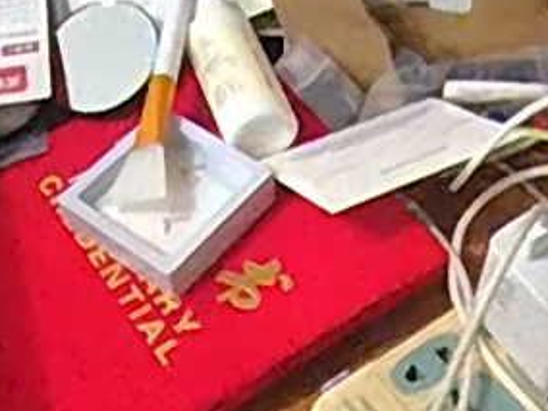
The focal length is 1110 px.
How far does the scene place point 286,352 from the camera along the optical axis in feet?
1.52

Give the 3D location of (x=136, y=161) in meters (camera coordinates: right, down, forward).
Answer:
(-0.062, -0.020, 0.495)

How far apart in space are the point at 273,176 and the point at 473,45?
0.13 m

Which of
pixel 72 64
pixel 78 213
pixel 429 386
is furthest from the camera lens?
pixel 72 64

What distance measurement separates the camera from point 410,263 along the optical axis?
474 mm

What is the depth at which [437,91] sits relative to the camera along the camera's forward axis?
541mm

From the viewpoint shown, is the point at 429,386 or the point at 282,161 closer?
the point at 429,386

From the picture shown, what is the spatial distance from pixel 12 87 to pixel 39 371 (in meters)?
0.15

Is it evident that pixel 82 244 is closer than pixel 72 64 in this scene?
Yes

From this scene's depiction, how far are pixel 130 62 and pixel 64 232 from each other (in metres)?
0.10

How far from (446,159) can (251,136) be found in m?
0.09

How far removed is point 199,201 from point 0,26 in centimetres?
14.5

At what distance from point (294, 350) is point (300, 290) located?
0.087 ft

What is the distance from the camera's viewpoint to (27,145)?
533 mm

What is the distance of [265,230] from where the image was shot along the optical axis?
0.49m

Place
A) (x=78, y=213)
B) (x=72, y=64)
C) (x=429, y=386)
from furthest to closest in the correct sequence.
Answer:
(x=72, y=64) > (x=78, y=213) > (x=429, y=386)

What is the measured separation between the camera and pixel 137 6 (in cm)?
55.3

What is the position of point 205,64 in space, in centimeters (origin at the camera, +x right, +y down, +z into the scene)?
(-3.2, -6.6, 52.0)

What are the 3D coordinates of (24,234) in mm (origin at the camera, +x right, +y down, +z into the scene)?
(-112, 13, 495)

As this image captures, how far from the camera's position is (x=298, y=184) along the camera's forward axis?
0.48 metres

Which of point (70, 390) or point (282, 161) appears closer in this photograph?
point (70, 390)

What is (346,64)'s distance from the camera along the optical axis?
52.8 cm

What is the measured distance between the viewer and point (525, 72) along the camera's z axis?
0.54m
